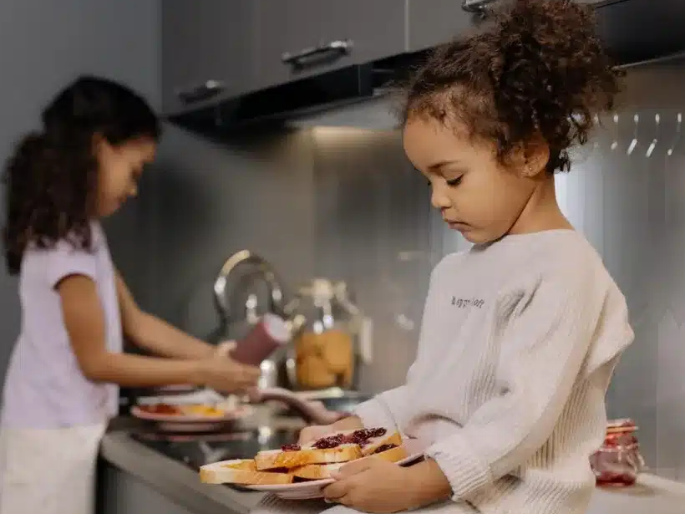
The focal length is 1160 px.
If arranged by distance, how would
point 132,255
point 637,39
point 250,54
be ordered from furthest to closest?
point 132,255
point 250,54
point 637,39

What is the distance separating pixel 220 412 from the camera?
2194mm

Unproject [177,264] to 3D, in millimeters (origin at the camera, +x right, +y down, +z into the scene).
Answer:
(-368, 17, 2593)

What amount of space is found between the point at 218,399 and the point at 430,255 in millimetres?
538

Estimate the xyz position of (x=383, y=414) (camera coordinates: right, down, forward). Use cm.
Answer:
(5, 17, 129)

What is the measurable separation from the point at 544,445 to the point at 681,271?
0.60 meters

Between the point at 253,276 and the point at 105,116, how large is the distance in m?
0.59

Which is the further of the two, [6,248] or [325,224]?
[325,224]

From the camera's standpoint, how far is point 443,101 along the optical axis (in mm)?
1102

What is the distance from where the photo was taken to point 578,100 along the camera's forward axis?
108 centimetres

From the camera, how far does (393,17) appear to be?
1616 mm

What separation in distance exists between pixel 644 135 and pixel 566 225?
1.82 feet

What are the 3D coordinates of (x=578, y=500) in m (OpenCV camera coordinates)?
(0.22, 0.23, 1.07)

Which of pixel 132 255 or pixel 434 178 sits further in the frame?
pixel 132 255

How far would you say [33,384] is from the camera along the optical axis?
83.1 inches

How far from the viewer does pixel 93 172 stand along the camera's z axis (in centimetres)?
214

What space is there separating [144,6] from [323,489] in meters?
1.70

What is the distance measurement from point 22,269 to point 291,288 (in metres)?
0.67

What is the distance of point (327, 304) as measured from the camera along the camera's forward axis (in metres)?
2.55

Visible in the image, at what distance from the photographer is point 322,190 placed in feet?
8.55

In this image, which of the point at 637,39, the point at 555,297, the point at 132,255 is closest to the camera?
the point at 555,297

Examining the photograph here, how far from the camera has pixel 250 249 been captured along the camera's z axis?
2.62m

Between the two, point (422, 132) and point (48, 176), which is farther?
point (48, 176)
